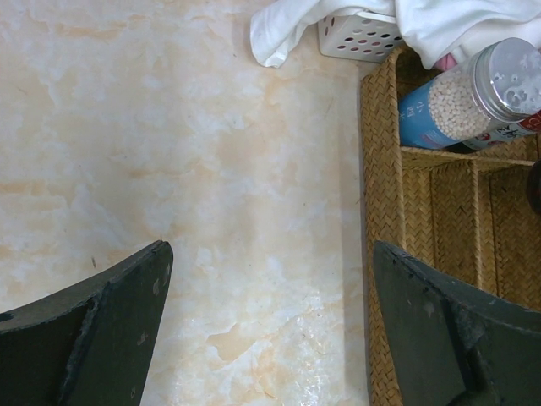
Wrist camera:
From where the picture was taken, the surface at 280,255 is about 34 centimeters away.
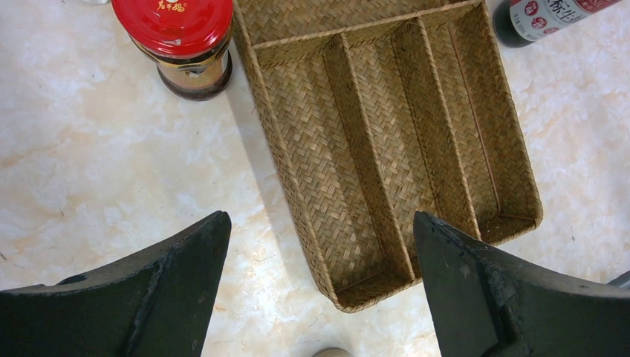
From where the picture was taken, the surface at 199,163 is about 32 centimeters away.
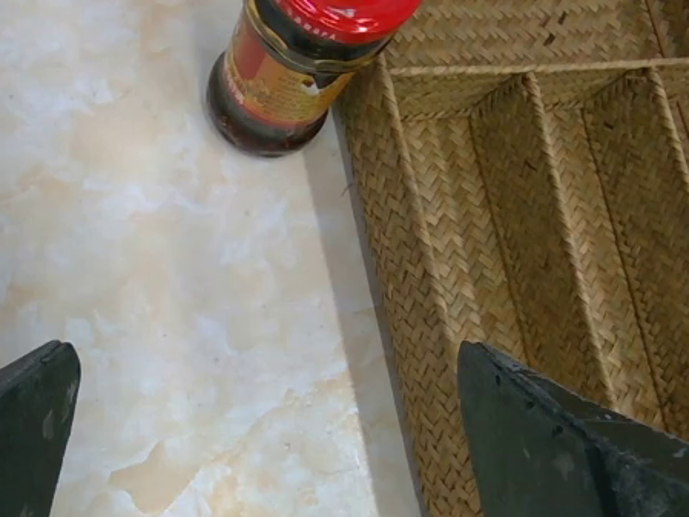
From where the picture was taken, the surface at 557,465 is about 10 centimeters away.
